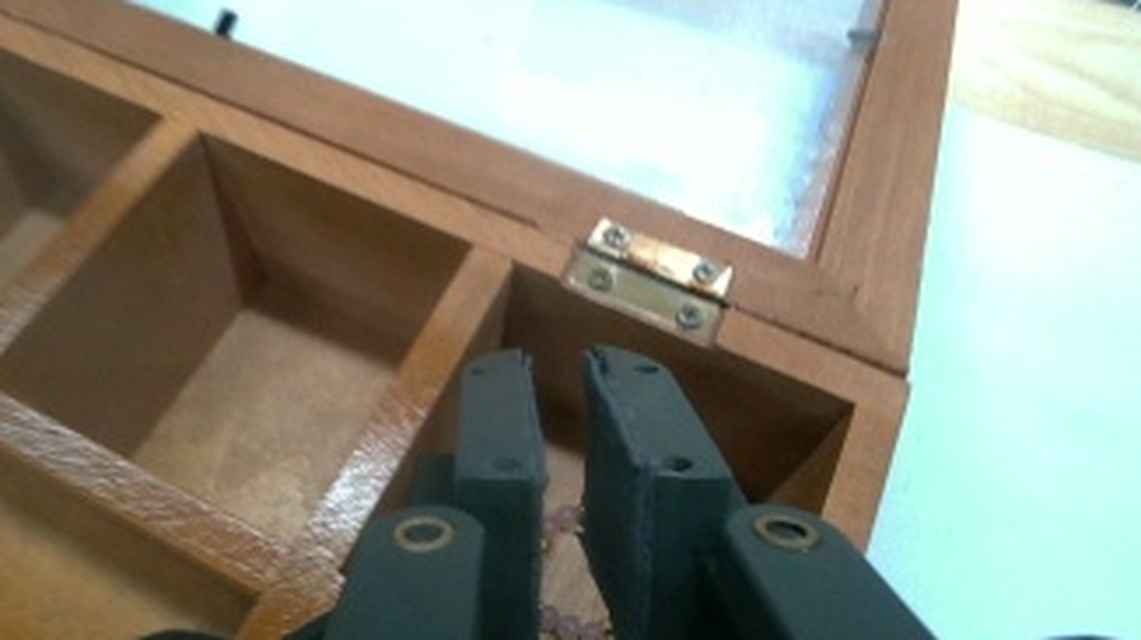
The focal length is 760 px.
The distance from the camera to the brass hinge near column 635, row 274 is 4.9 in.
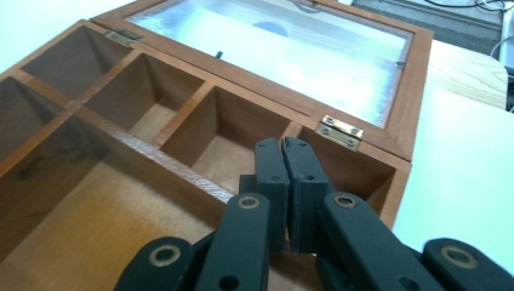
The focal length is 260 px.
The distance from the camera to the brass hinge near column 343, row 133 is 6.1 in.
